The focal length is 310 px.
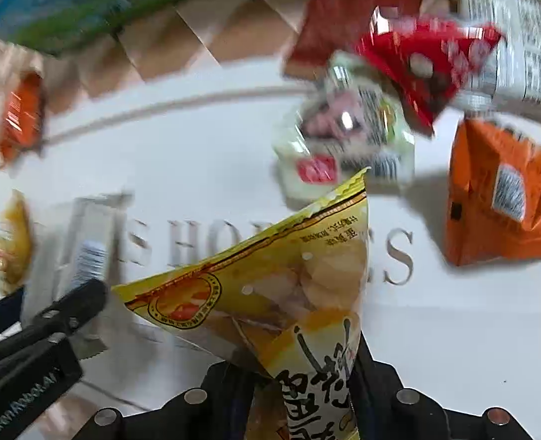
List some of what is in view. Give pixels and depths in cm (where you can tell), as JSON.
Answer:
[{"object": "white printed packet", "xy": [522, 55], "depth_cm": 10.6}, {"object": "large orange bag", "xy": [512, 200]}, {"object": "pale green-white packet", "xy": [341, 145], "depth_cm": 13.5}, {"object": "yellow chip bag", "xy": [282, 304], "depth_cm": 7.5}, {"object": "red packet", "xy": [428, 59], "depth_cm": 11.1}]

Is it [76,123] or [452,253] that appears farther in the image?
[76,123]

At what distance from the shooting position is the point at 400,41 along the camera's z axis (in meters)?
0.110

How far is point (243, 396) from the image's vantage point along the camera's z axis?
0.075 metres

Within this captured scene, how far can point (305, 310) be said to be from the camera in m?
0.075

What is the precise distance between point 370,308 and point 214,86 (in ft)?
0.467

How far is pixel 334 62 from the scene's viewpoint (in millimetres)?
138

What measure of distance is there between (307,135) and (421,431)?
124mm

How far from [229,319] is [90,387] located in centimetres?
23.3

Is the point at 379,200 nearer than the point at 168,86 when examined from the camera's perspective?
Yes

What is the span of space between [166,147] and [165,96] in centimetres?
3.4

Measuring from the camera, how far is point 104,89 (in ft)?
0.611

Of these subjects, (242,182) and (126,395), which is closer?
(242,182)

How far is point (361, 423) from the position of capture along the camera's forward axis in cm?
6.6

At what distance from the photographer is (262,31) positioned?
0.150 metres

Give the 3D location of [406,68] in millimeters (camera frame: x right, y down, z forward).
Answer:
(58, -70, 117)

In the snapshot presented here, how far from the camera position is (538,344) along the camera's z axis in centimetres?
10.8

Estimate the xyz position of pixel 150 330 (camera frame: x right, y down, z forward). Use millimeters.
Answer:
(-78, 68, 178)
